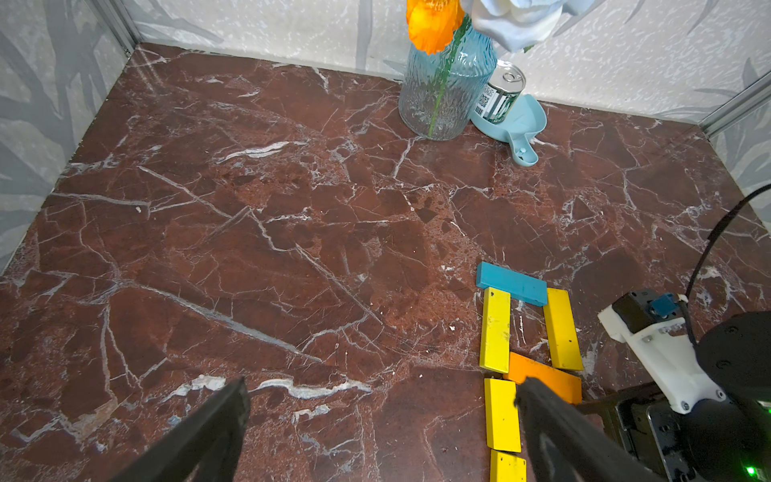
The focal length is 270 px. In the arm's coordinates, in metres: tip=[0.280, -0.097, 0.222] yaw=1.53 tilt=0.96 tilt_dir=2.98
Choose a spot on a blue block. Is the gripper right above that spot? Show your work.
Blue block: pixel (526, 288)
Going straight down, the gripper lands at: (349, 389)
Gap right in the image ~ 0.219 m
Gap up in the image ~ 0.107 m
Image right, in the arm's axes = (cos(yaw), sin(yaw)) = (cos(1.53), sin(1.53)) = (0.041, 0.999)
Image up, in the arm's axes = (-sin(yaw), cos(yaw)) = (-0.999, 0.041)
Move = gap right * image right + gap up * image up = 0.219 * (0.041, 0.999) + 0.107 * (-0.999, 0.041) = (-0.098, 0.223) m
Goal = tip + move = (0.280, -0.097) + (-0.098, 0.223) = (0.182, 0.126) m
Distance to move = sqrt((-0.098)**2 + 0.223**2) = 0.244 m
Lined up (within 0.02 m)? 0.244 >= 0.02, so no
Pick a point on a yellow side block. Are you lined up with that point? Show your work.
Yellow side block: pixel (496, 312)
Going straight down, the gripper lands at: (349, 389)
Gap right in the image ~ 0.172 m
Gap up in the image ~ 0.078 m
Image right, in the arm's axes = (cos(yaw), sin(yaw)) = (cos(1.53), sin(1.53)) = (0.041, 0.999)
Image up, in the arm's axes = (-sin(yaw), cos(yaw)) = (-0.999, 0.041)
Move = gap right * image right + gap up * image up = 0.172 * (0.041, 0.999) + 0.078 * (-0.999, 0.041) = (-0.071, 0.175) m
Goal = tip + move = (0.280, -0.097) + (-0.071, 0.175) = (0.209, 0.078) m
Distance to move = sqrt((-0.071)**2 + 0.175**2) = 0.189 m
Lined up (within 0.02 m)? 0.189 >= 0.02, so no
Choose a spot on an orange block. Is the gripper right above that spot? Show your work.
Orange block: pixel (523, 367)
Going straight down, the gripper lands at: (349, 389)
Gap right in the image ~ 0.194 m
Gap up in the image ~ 0.020 m
Image right, in the arm's axes = (cos(yaw), sin(yaw)) = (cos(1.53), sin(1.53)) = (0.041, 0.999)
Image up, in the arm's axes = (-sin(yaw), cos(yaw)) = (-0.999, 0.041)
Move = gap right * image right + gap up * image up = 0.194 * (0.041, 0.999) + 0.020 * (-0.999, 0.041) = (-0.012, 0.195) m
Goal = tip + move = (0.280, -0.097) + (-0.012, 0.195) = (0.268, 0.098) m
Distance to move = sqrt((-0.012)**2 + 0.195**2) = 0.195 m
Lined up (within 0.02 m)? 0.195 >= 0.02, so no
